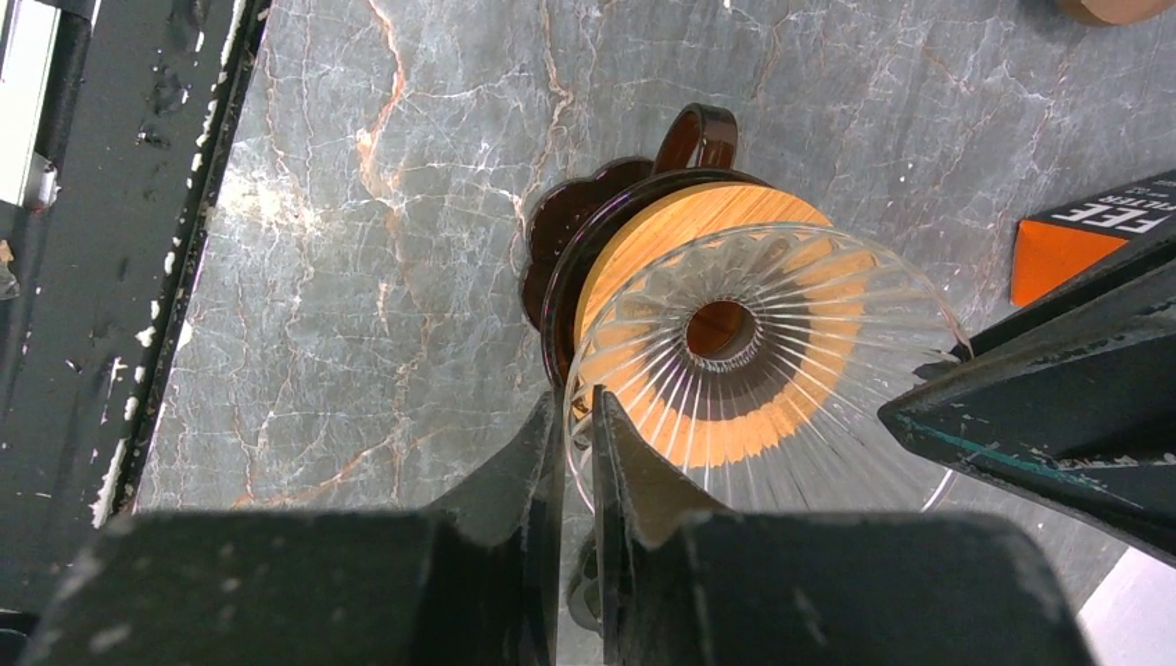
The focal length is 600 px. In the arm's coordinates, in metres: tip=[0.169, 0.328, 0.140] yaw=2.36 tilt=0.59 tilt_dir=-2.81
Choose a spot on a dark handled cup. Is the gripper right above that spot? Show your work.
Dark handled cup: at (694, 139)
Going straight down, the gripper lands at: (497, 268)
Offset right in the image ≈ 0.057 m
Offset up in the image ≈ 0.058 m
Image right, in the arm's axes = (cos(yaw), sin(yaw)) = (cos(2.36), sin(2.36)) = (-0.710, 0.704)
Image up, in the arm's axes = (-sin(yaw), cos(yaw)) = (-0.704, -0.710)
Move = offset right × image right + offset up × image up = 0.057 × (-0.710, 0.704) + 0.058 × (-0.704, -0.710) = (-0.081, -0.001) m
Target = tip + move = (0.169, 0.328) + (-0.081, -0.001) = (0.088, 0.327) m
Distance to move = √((-0.081)² + (-0.001)²) = 0.081 m
Lined up (within 0.02 m)? 0.081 ≥ 0.02, so no
